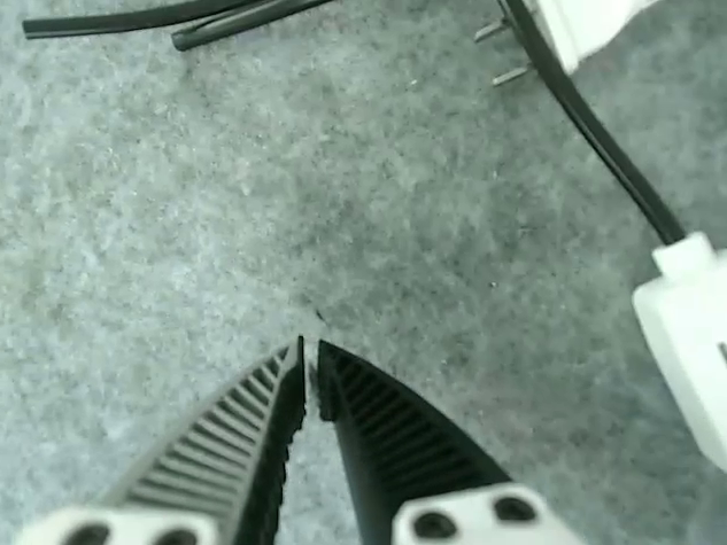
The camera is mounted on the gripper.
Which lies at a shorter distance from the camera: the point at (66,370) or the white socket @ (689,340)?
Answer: Going with the white socket @ (689,340).
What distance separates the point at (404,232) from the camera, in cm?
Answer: It's roughly 14.6 centimetres from the lens.
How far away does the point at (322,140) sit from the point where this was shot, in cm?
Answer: 14.9 centimetres, roughly.
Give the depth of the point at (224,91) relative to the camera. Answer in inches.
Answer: Around 6.0 inches.
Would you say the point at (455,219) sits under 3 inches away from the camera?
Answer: No
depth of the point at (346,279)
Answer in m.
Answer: 0.149 metres from the camera.
